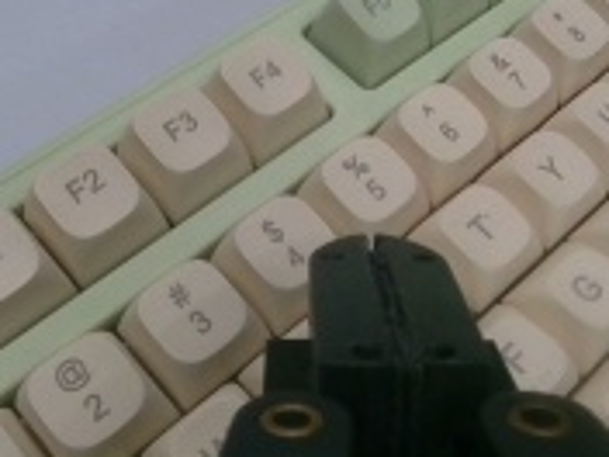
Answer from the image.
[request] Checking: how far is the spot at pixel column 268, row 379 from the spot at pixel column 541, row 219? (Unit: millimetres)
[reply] 69
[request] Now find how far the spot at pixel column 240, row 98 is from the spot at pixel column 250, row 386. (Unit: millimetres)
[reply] 50
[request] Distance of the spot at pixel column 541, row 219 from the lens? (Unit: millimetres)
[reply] 132
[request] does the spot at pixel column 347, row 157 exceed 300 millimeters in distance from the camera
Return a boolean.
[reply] False
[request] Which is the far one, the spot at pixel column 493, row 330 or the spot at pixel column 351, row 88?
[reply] spot at pixel column 351, row 88
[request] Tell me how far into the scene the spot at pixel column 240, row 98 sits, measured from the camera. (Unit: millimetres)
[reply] 132
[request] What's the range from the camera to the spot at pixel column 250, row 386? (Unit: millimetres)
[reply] 113
